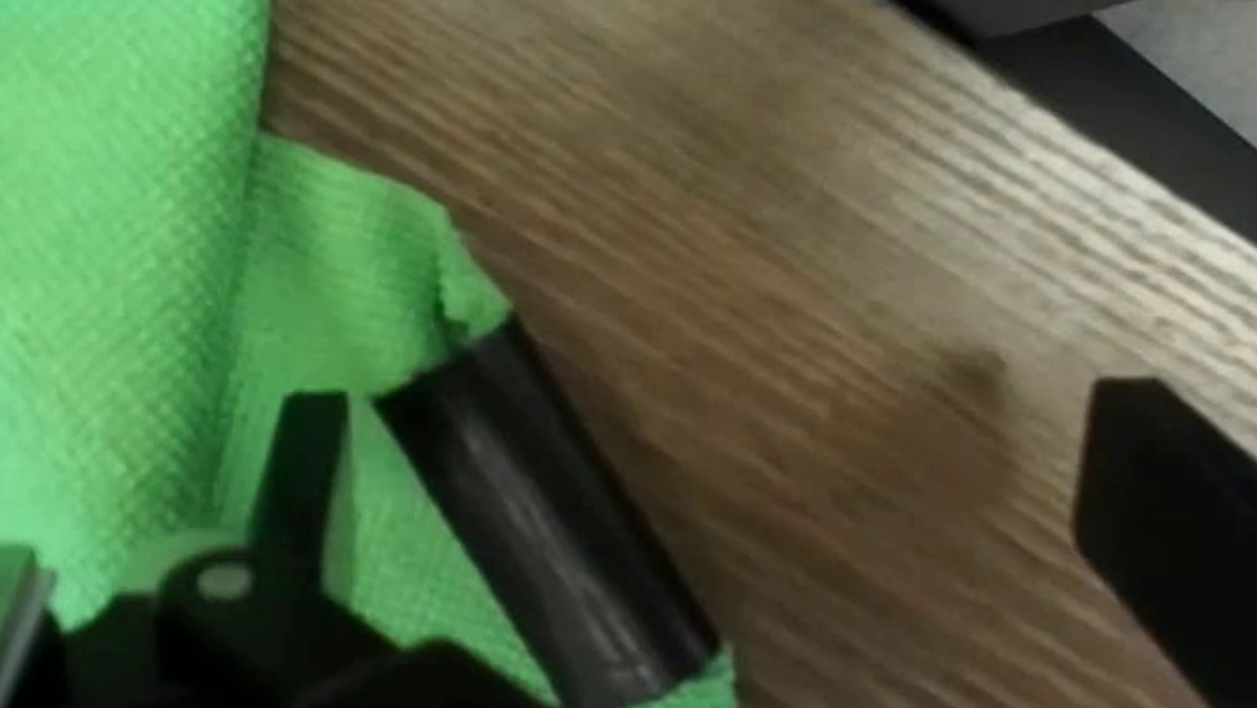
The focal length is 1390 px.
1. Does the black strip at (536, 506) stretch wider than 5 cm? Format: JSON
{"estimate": false}
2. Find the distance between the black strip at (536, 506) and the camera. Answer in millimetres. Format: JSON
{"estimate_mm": 160}
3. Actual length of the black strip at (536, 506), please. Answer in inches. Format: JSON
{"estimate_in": 1.8}
